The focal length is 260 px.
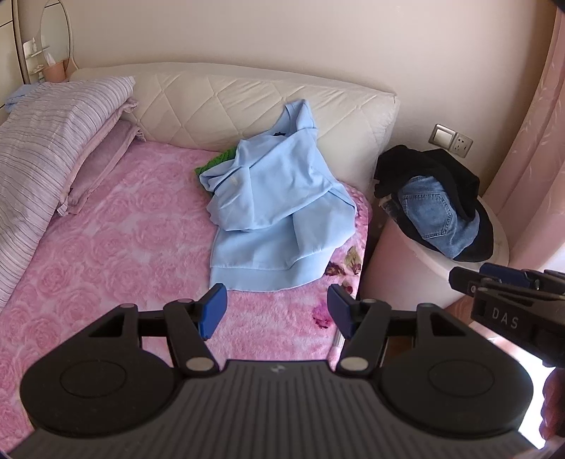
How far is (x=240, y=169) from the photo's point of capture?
65.4cm

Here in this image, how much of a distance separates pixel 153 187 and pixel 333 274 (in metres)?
0.594

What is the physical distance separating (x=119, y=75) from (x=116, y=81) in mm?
234

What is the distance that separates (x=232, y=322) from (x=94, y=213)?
1.827 feet

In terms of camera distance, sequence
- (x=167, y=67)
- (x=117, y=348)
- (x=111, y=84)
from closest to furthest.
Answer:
(x=117, y=348), (x=111, y=84), (x=167, y=67)

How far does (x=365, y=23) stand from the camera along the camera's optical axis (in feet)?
2.028

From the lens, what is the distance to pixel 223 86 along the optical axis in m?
0.749

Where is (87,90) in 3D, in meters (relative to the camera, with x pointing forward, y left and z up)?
(0.617, 0.623, 0.455)

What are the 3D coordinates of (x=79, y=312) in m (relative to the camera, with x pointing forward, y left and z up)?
(0.488, 0.481, -0.206)

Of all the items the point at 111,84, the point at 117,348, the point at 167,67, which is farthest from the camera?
the point at 167,67

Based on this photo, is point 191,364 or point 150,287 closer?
point 191,364

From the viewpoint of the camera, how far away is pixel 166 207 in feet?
2.353

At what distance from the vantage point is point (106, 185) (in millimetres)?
753

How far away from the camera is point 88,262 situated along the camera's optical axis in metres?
0.576

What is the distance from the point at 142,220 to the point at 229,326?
15.70 inches

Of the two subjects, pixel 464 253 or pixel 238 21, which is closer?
pixel 464 253

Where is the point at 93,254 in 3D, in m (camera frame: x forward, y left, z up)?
(0.595, 0.500, -0.072)

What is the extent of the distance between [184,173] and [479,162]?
111.1cm

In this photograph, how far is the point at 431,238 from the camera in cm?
56.7

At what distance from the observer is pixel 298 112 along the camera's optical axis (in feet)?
2.282

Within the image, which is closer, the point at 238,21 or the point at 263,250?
the point at 263,250

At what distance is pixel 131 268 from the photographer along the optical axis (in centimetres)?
58.6

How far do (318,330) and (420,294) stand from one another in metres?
0.439
